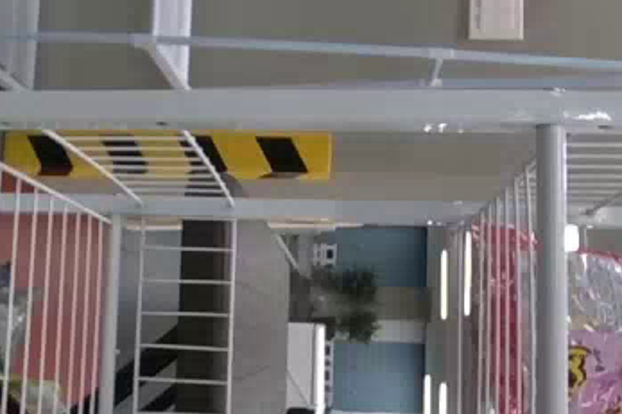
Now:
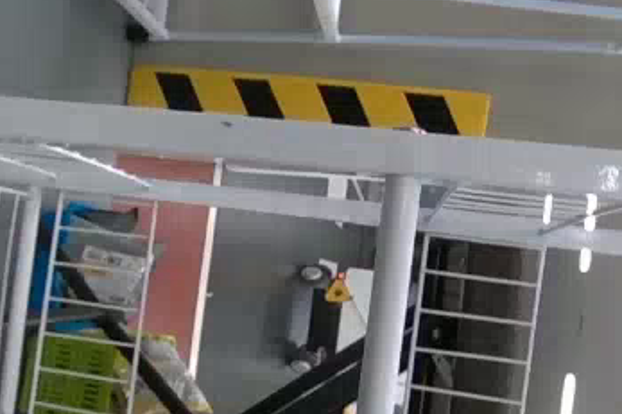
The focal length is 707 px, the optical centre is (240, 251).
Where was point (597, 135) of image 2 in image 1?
[431, 161]
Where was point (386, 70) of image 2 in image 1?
hidden
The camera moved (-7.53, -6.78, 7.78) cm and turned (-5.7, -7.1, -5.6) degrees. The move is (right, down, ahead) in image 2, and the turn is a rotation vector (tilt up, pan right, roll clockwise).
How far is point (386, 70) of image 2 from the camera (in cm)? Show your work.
Match in image 1: hidden, so can't triangulate
Depth ≈ 150.0 cm
